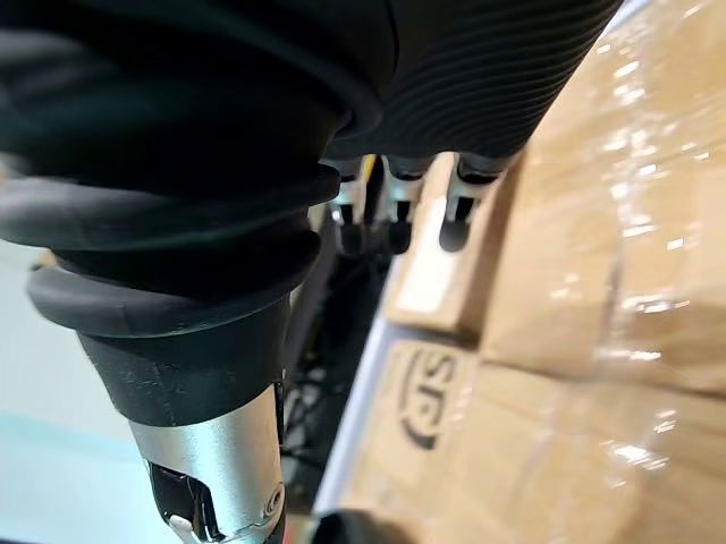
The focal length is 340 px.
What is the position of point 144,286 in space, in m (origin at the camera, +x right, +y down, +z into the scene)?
(-0.032, 0.000, 0.052)

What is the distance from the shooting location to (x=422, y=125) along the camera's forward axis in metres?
0.083

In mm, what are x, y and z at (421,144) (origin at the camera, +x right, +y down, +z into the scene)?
(17, -38, 92)

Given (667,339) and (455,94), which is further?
(667,339)

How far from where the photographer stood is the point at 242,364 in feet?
0.220

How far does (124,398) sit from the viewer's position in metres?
0.064

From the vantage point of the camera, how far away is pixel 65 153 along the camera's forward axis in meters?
0.044

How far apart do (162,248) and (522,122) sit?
8.5 cm

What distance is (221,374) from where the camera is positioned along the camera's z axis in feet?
0.216

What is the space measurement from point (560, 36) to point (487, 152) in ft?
0.122

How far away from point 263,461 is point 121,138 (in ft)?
0.234

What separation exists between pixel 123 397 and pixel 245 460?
0.029 metres

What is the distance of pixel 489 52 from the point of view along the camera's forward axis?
62 millimetres

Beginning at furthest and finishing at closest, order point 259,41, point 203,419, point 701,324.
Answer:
point 701,324 → point 203,419 → point 259,41

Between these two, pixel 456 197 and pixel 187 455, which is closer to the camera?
pixel 187 455

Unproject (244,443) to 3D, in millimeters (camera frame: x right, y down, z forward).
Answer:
(-24, 35, 75)

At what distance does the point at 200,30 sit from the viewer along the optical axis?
41mm

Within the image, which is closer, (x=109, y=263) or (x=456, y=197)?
(x=109, y=263)

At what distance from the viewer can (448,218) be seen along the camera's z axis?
0.152 m

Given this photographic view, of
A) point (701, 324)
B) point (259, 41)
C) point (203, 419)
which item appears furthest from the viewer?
point (701, 324)

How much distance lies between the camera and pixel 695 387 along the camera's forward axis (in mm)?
124

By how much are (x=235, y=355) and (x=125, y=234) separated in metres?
0.029
